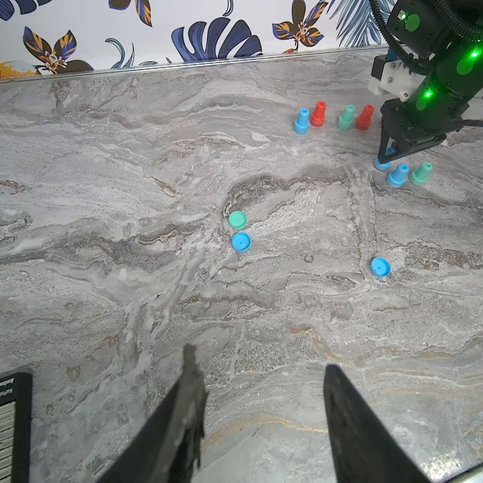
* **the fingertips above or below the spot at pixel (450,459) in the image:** above
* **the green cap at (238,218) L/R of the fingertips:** left
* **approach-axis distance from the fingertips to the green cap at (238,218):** 29.9 centimeters
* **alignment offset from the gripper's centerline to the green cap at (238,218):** left by 3.7 centimeters / down by 8.1 centimeters
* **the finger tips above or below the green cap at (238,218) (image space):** below
